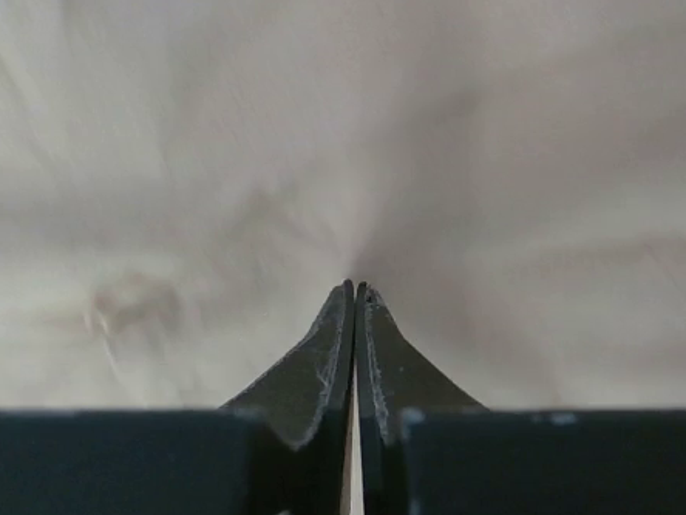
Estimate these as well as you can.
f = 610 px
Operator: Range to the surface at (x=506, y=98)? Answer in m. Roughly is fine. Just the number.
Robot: 0.15
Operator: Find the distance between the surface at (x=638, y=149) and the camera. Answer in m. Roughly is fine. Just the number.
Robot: 0.15
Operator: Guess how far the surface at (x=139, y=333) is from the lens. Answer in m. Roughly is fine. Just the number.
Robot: 0.18
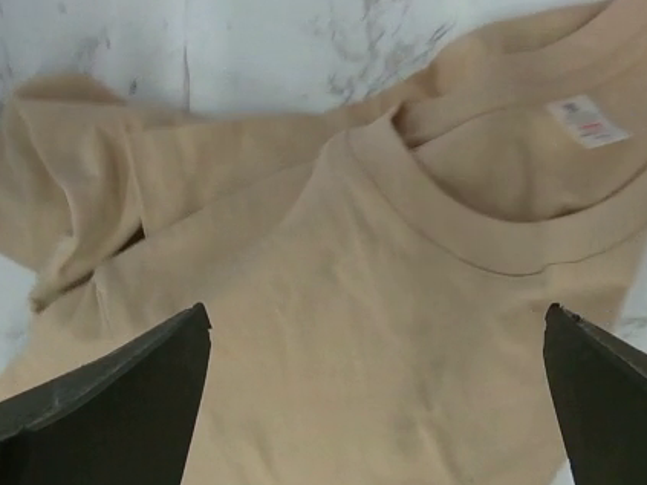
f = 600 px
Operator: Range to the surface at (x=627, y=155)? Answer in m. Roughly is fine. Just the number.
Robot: 0.24
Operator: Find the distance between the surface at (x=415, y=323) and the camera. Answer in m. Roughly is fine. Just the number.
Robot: 0.26
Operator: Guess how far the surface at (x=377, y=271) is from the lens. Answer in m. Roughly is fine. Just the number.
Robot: 0.26
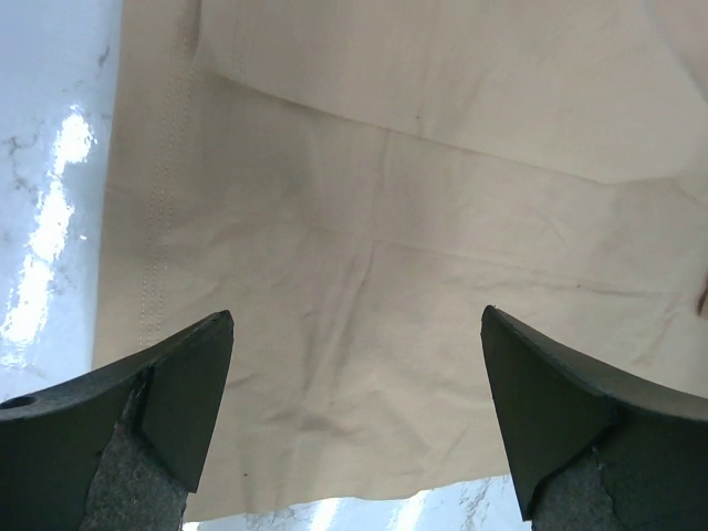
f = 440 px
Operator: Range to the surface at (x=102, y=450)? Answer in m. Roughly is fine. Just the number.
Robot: 0.07
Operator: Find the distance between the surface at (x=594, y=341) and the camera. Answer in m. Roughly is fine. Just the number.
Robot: 0.31
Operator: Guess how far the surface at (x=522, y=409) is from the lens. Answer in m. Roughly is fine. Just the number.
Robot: 0.11
